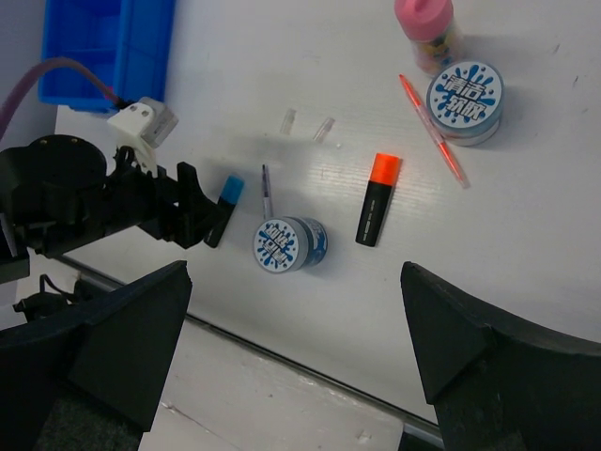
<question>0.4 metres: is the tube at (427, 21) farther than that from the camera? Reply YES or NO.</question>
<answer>NO.</answer>
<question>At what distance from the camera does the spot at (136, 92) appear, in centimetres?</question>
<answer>53 centimetres.</answer>
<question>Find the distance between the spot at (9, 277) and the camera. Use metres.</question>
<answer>0.31 metres.</answer>
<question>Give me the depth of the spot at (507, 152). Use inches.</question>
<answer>14 inches.</answer>
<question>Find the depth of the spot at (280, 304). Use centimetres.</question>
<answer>49 centimetres.</answer>
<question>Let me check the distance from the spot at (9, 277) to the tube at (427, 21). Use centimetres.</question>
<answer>40 centimetres.</answer>
